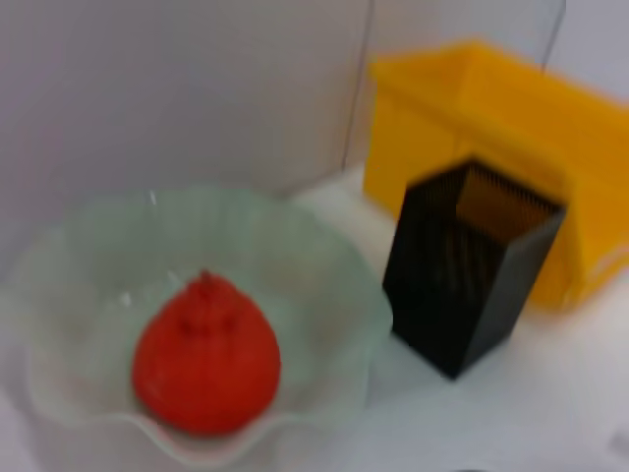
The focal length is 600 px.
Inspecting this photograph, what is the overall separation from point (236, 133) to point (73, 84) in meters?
0.130

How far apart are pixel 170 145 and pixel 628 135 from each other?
1.122 feet

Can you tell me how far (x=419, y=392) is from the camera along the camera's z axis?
0.345 m

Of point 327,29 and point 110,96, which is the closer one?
point 110,96

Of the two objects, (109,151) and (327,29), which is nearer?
(109,151)

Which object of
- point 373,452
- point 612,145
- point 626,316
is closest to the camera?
point 373,452

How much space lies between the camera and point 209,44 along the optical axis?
387 millimetres

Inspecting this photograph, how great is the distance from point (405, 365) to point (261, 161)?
19.8 centimetres

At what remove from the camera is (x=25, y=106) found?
32.3cm

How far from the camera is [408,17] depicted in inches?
19.46

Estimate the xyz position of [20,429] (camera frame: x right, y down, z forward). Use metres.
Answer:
(-0.144, 0.095, 0.302)

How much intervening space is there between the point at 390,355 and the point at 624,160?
0.827ft

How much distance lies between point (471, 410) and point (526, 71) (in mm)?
302

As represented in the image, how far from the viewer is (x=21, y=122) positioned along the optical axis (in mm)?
327

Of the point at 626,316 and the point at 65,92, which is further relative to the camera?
the point at 626,316

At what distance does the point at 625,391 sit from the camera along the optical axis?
35.9cm

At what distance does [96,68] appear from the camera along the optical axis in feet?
1.120

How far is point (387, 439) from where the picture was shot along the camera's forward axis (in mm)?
320

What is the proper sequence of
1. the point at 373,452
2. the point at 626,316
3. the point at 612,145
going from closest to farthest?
the point at 373,452 < the point at 626,316 < the point at 612,145

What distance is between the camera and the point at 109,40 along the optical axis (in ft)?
1.107

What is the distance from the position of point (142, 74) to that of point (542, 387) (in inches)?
11.91

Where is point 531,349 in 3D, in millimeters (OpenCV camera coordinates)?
(140, 70, 378)

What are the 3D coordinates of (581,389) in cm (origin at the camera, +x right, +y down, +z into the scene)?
(16.1, 9.0, 35.7)
